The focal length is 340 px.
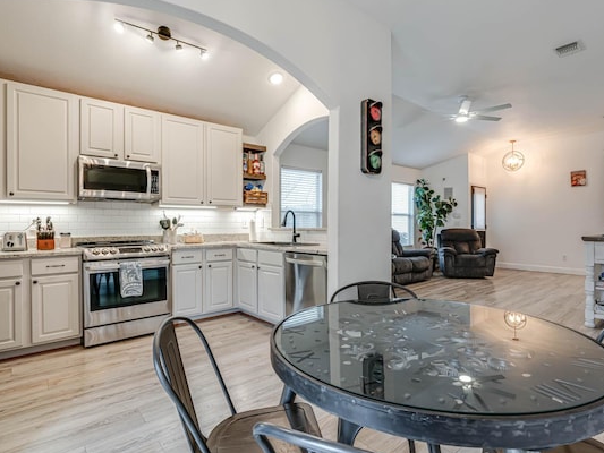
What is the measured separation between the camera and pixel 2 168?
10.7 feet

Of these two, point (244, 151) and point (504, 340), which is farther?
point (244, 151)

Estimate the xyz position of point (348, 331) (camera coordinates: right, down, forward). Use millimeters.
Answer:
(183, 406, 1324)

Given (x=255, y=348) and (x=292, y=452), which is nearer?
(x=292, y=452)

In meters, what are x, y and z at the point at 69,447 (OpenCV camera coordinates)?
(-1.22, 1.18, 1.90)

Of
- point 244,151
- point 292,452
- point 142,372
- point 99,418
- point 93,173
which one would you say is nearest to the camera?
point 292,452

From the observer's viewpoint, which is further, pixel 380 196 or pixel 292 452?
pixel 380 196

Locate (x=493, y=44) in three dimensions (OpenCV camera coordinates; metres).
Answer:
(2.04, -1.93, 3.56)

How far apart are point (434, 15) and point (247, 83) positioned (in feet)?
7.21

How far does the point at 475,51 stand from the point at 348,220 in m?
2.54

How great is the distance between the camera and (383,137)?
3.16 m

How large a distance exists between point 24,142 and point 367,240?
329 centimetres

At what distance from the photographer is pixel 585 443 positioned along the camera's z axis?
1092 millimetres

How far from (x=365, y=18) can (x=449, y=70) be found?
161cm

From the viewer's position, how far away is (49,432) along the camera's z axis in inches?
80.8

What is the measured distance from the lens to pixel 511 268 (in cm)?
799

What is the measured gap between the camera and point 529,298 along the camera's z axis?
4.98 metres

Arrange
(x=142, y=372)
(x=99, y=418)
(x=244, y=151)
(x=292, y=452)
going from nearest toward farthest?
1. (x=292, y=452)
2. (x=99, y=418)
3. (x=142, y=372)
4. (x=244, y=151)

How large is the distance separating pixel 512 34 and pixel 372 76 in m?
1.63

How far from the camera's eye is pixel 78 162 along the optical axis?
11.9ft

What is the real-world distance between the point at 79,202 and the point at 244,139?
222cm

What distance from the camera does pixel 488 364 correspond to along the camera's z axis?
3.18ft

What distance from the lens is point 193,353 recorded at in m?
3.17
